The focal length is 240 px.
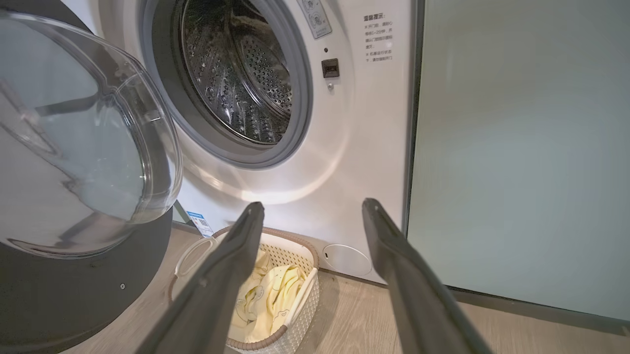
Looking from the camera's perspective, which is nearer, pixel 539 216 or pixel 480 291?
pixel 539 216

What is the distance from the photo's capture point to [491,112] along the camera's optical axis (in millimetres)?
252

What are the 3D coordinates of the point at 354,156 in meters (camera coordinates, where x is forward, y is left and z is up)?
(0.351, -0.059, 0.029)

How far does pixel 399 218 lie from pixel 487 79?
0.750 ft

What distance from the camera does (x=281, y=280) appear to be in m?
0.48

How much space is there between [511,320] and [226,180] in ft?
2.12

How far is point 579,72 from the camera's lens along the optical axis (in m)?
0.20

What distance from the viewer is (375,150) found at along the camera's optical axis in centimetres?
33.2

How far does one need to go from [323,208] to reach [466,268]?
0.26m

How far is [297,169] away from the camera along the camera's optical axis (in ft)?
1.43

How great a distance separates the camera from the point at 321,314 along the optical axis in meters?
0.52

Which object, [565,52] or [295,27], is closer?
[565,52]

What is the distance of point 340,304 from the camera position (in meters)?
0.53

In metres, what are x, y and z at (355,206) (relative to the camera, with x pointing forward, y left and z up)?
(0.411, -0.071, -0.050)

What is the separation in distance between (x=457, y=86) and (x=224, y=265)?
0.918ft

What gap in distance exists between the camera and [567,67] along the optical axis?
20.6 cm

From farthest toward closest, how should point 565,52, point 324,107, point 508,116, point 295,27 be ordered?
1. point 324,107
2. point 295,27
3. point 508,116
4. point 565,52

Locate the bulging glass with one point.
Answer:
(98, 147)
